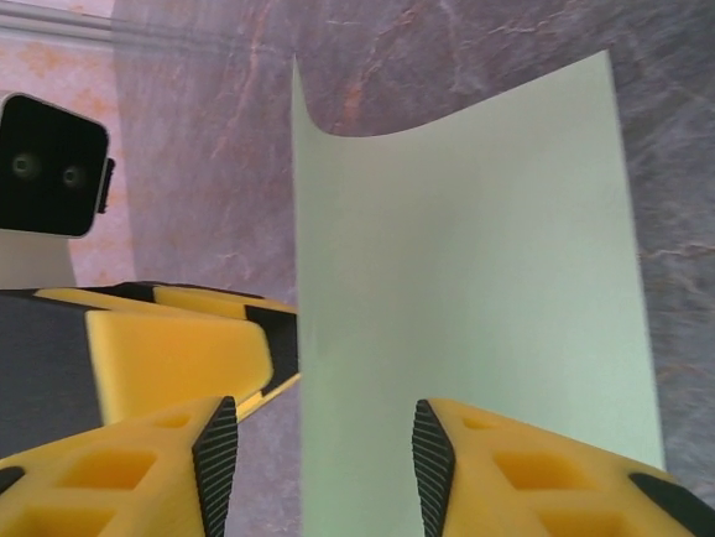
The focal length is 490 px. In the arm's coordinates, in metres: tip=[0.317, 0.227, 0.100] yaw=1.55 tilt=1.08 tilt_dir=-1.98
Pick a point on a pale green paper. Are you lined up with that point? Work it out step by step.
Pale green paper: at (469, 274)
Going straight down, the gripper lands at: (581, 345)
Error right in the picture ~ -0.040 m
Error up in the picture ~ 0.014 m
Picture right, in the arm's axes = (cos(yaw), sin(yaw)) = (cos(1.55), sin(1.55)) = (0.021, 1.000)
Picture up, in the arm's axes = (-sin(yaw), cos(yaw)) = (-1.000, 0.021)
Move = error right * picture right + error up * picture up = -0.040 * (0.021, 1.000) + 0.014 * (-1.000, 0.021) = (-0.015, -0.040) m
New position = tip + move = (0.317, 0.227) + (-0.015, -0.040) = (0.302, 0.187) m
Length of the move = sqrt((-0.015)**2 + (-0.040)**2) = 0.043 m
Lined up (within 0.02 m)? 0.043 >= 0.02, so no
